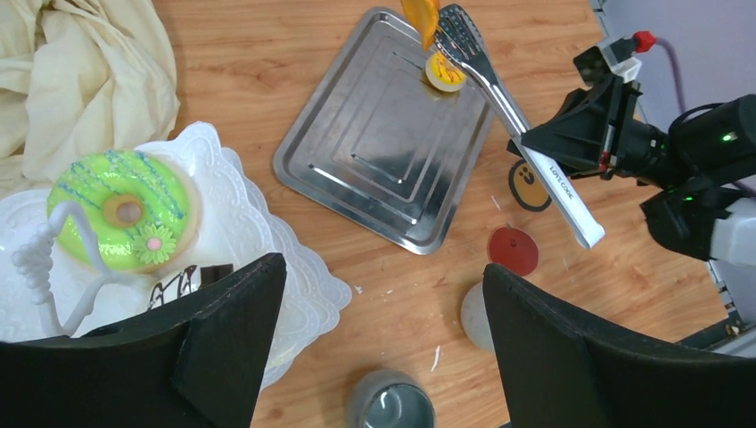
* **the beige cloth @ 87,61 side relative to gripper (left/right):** left
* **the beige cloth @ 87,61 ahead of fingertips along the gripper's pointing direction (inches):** 11.2
